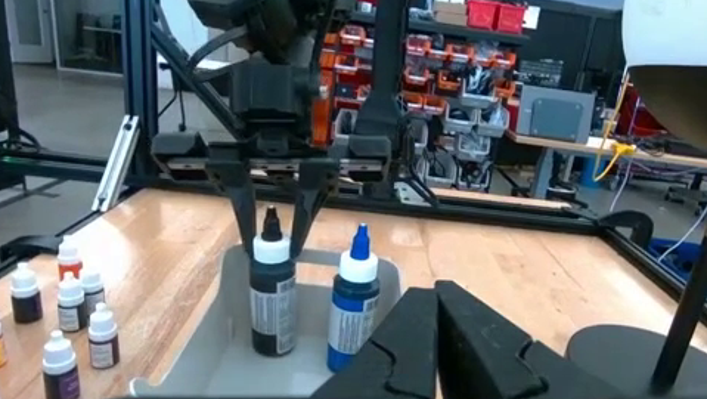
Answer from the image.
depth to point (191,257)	0.535m
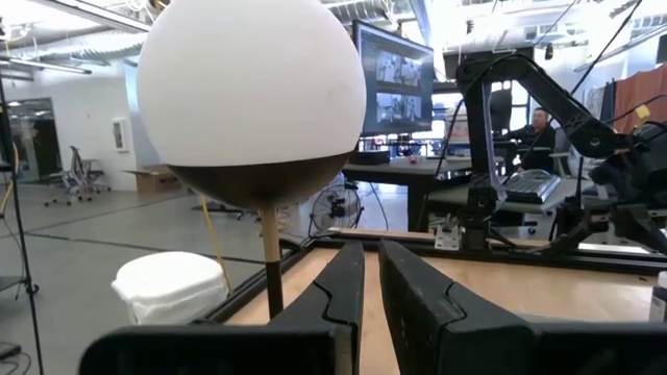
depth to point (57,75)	5.466m
